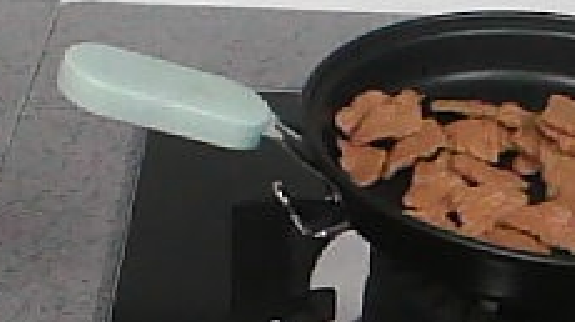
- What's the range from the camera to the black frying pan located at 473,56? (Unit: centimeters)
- about 47.0 centimeters
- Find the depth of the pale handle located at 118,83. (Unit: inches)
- about 13.9 inches
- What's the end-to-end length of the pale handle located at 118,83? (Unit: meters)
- about 0.064 meters
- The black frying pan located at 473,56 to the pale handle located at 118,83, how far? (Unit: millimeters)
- about 170 millimeters
